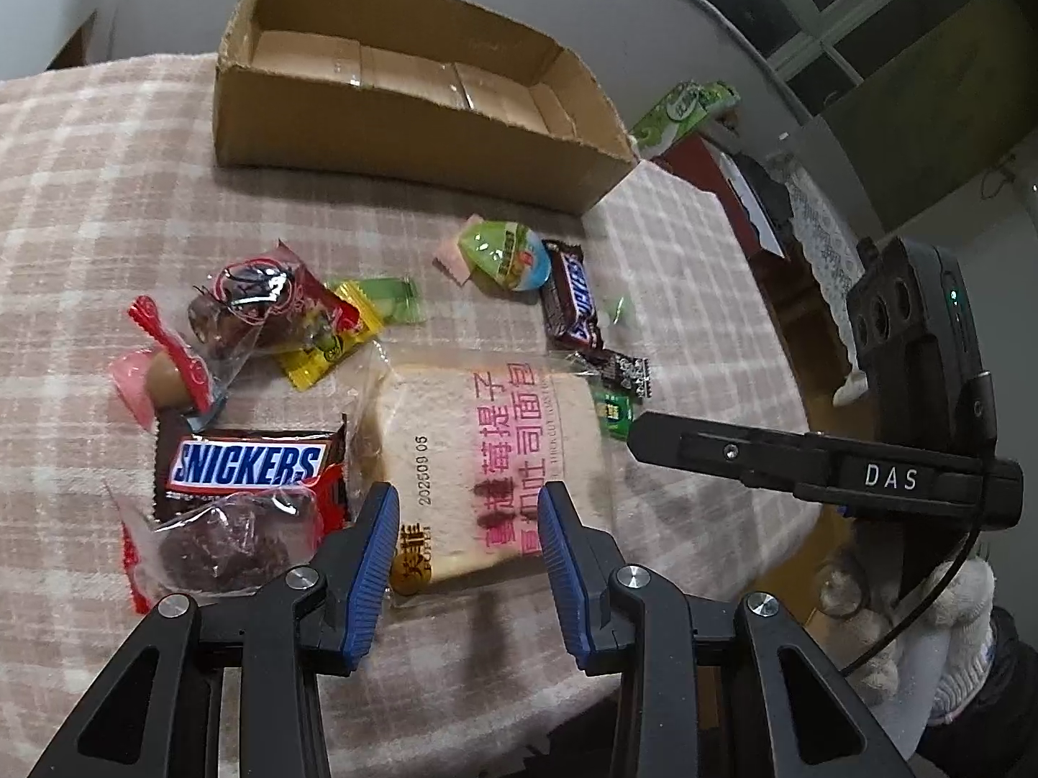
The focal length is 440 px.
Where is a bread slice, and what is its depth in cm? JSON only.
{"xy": [469, 445], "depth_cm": 15.5}
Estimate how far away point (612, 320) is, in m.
0.280
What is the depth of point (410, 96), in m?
0.170
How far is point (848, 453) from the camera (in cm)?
9.4
